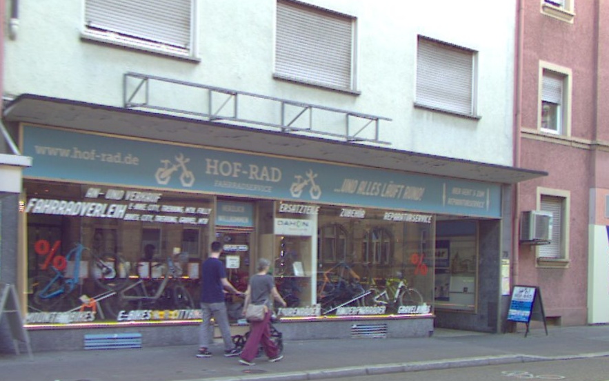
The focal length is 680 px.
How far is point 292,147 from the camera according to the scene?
1359 cm

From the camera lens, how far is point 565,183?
2046 cm

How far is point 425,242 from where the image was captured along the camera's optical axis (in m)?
20.1

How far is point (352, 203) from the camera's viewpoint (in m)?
15.0

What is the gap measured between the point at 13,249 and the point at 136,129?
2914 mm

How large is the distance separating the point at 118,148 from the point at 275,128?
111 inches

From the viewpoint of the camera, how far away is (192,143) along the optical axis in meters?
12.3

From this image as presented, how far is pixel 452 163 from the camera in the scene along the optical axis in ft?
53.4

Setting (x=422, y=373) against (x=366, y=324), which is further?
(x=366, y=324)

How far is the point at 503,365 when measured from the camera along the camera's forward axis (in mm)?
11412

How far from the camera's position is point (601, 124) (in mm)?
21494

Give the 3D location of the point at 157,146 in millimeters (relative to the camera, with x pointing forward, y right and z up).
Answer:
(11811, -2581, 755)

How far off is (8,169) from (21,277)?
246 cm

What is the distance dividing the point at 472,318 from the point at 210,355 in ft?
32.4

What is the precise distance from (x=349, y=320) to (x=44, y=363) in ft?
24.3

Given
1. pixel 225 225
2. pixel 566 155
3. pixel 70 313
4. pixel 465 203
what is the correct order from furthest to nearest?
pixel 566 155, pixel 465 203, pixel 225 225, pixel 70 313

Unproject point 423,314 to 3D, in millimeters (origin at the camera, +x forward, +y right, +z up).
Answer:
(16109, 2656, -2745)

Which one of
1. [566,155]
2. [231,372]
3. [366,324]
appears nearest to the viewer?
[231,372]

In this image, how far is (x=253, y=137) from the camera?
41.6 ft

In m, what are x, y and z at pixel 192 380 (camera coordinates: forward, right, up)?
(8.56, -1.45, -2.37)

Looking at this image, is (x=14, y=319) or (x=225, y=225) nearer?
(x=14, y=319)

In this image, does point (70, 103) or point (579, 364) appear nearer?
point (70, 103)

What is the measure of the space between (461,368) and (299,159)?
514cm
